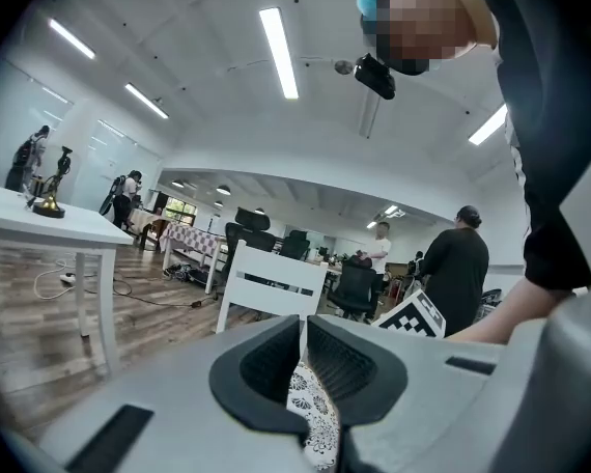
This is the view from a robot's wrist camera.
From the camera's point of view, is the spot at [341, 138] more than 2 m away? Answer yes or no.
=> Yes
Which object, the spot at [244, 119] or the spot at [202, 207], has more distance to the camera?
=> The spot at [202, 207]
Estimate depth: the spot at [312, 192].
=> 4.66 m
